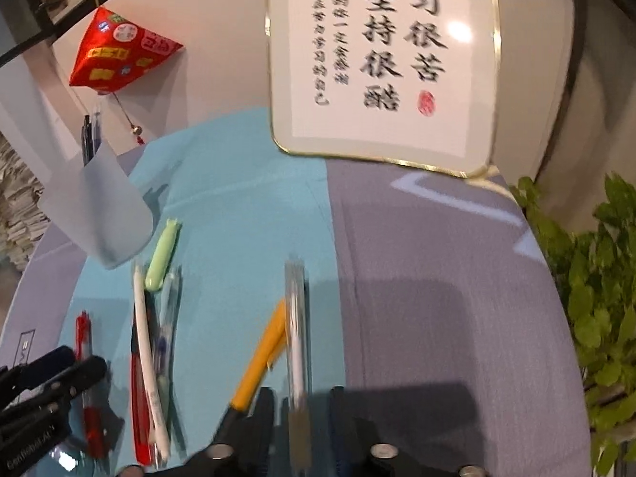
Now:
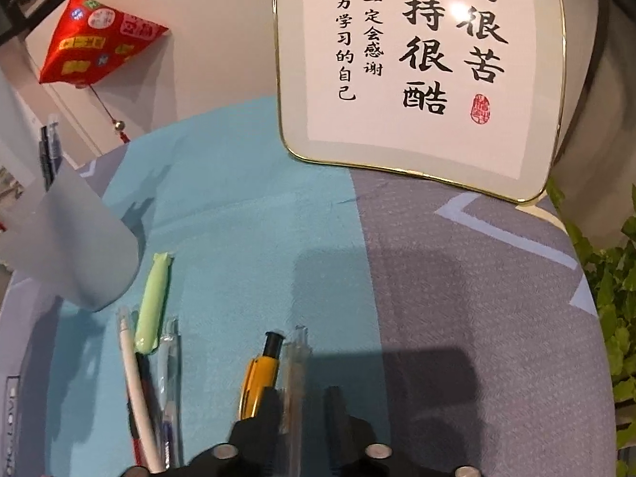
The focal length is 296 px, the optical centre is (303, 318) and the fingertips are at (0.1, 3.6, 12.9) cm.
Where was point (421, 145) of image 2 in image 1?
[380, 136]
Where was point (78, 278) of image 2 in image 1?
[102, 236]
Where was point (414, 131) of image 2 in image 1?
[373, 125]
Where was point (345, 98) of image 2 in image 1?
[320, 103]
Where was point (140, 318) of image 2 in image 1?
[151, 265]
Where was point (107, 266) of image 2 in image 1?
[128, 227]
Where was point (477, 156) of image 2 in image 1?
[426, 141]
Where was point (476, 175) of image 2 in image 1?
[426, 156]
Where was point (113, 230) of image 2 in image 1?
[135, 199]
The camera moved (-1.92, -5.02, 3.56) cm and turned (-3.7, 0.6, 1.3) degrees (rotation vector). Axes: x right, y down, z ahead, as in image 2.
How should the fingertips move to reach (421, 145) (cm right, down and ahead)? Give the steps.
Match in image 1: (380, 136)
Lens distortion: too large to triangulate
Depth ~ 15.6 cm
Right of the camera ~ 7.6 cm
Down from the camera ~ -11.2 cm
Offset = (right, down, depth) - fingertips = (7.6, -11.2, 15.6) - (0.1, 3.6, 12.9) = (7.5, -14.8, 2.7) cm
Is that point where the fingertips would close? no
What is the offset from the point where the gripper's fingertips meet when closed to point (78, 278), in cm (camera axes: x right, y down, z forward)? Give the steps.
Match in image 1: (102, 236)
Lens distortion: too large to triangulate
Depth ~ 14.9 cm
Right of the camera ~ -14.5 cm
Down from the camera ~ -2.6 cm
Offset = (right, down, depth) - fingertips = (-14.5, -2.6, 14.9) - (0.1, 3.6, 12.9) = (-14.6, -6.2, 2.0) cm
Is that point where the fingertips would close? no
